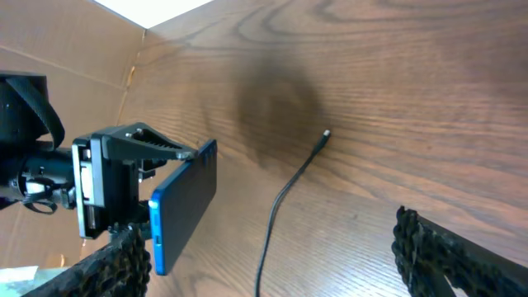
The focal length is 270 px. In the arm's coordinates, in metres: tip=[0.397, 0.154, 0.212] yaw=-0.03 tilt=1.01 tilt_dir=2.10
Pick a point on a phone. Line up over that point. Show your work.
Phone: pixel (184, 194)
Spot straight below the gripper: (413, 249)
Error right in the picture ≈ -0.134 m
Error up in the picture ≈ 0.043 m
Picture right, in the arm's axes = (cos(yaw), sin(yaw)) = (cos(-0.03), sin(-0.03)) = (1.000, -0.030)
Picture up, in the arm's axes = (-sin(yaw), cos(yaw)) = (0.030, 1.000)
Move = error right · picture right + error up · picture up = -0.134 · (1.000, -0.030) + 0.043 · (0.030, 1.000) = (-0.133, 0.047) m
Target = tip + move = (0.397, 0.154) + (-0.133, 0.047) = (0.264, 0.201) m
Length of the move = √((-0.133)² + 0.047²) = 0.141 m
Already lined up (within 0.02 m)? 0.141 ≥ 0.02, so no
